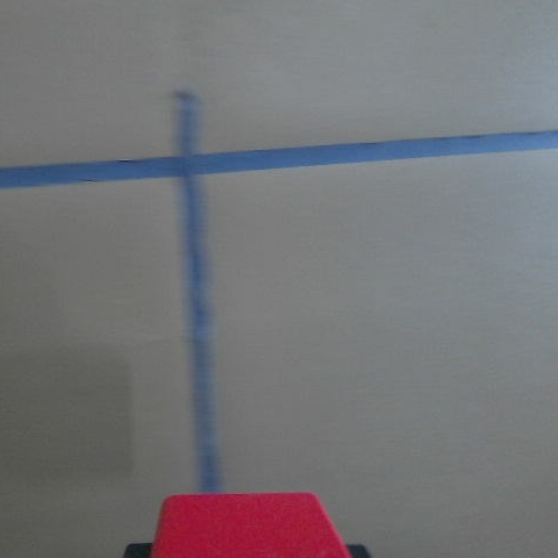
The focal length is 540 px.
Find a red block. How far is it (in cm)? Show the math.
Position in the image: (201, 526)
Edges: (158, 525), (333, 525)
Span in pixels = 333 - 158 = 175 px
Physical span ~ 4.8 cm
Depth = focal length * physical span / span in pixels = 540 * 4.8 / 175 = 14.8 cm
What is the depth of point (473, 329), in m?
0.280
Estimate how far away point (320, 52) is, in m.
0.274
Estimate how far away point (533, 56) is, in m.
0.293
